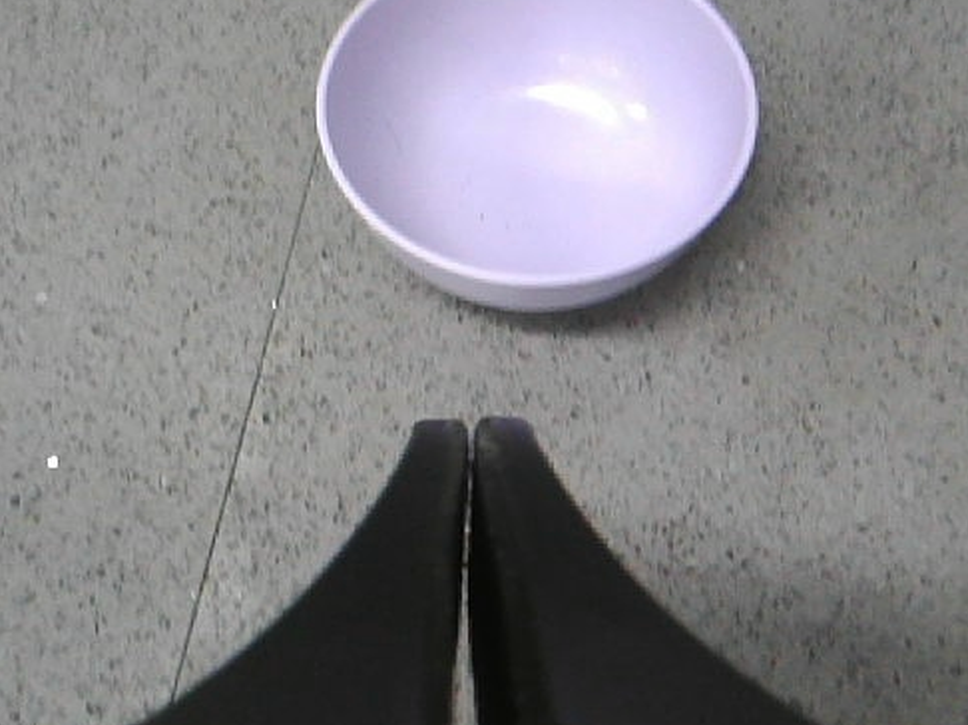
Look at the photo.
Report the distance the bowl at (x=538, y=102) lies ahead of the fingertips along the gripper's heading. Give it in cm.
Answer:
24.4 centimetres
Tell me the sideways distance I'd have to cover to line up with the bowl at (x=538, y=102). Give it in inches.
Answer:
1.0 inches to the right
